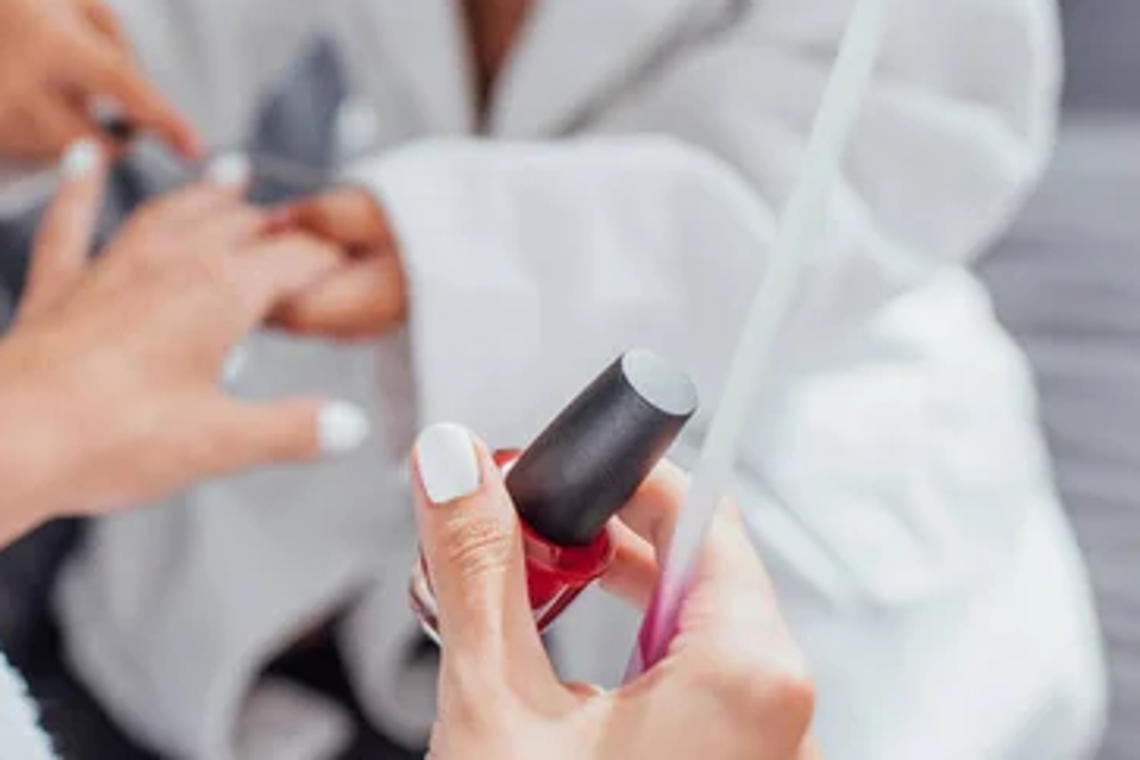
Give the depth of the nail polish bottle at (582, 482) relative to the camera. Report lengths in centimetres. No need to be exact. approximately 45 centimetres
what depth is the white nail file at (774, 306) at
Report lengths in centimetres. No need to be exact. approximately 43 centimetres
